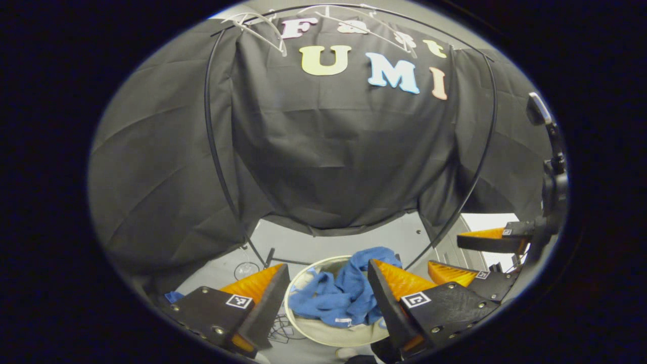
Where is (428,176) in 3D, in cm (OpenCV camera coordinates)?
(80.2, -6.7, 103.6)

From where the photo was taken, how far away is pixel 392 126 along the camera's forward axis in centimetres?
83.4

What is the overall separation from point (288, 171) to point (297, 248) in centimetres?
69.9

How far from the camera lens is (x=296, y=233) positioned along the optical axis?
129.8 cm

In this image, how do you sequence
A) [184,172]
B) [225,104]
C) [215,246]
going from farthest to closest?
[215,246]
[225,104]
[184,172]

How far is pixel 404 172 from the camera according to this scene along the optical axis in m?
1.04

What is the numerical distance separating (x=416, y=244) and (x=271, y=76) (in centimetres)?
179.5

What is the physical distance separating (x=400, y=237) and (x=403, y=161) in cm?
74.8

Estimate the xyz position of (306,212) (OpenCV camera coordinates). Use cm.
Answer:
(-13.1, 24.5, 124.3)

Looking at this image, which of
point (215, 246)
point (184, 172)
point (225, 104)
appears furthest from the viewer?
point (215, 246)

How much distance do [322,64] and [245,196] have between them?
46.04 inches

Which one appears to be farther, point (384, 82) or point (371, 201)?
point (371, 201)

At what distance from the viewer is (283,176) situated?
42.53 inches

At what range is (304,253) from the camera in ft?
3.81

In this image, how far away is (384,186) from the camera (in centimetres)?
110.1

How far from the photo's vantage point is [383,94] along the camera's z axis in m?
0.73

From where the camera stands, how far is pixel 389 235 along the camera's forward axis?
125.4 centimetres

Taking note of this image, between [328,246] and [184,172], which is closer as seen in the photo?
[184,172]

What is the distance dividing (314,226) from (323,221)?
11.1cm

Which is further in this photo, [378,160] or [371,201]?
[371,201]

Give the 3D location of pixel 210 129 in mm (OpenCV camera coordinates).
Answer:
(-383, -211, 422)

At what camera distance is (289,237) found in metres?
1.27

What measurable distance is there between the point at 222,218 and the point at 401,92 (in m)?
1.50
